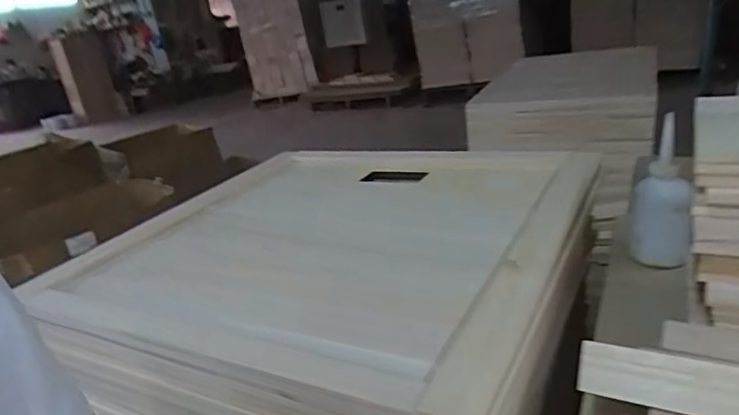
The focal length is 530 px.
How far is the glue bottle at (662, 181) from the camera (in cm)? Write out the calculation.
Edges: (670, 111), (667, 269)
Real span ≈ 17.3 cm
Apparent span = √((670 − 667)² + (269 − 111)²) = 158 px
Depth = focal length × real span ÷ apparent span = 530 × 17.3 ÷ 158 = 58.0 cm
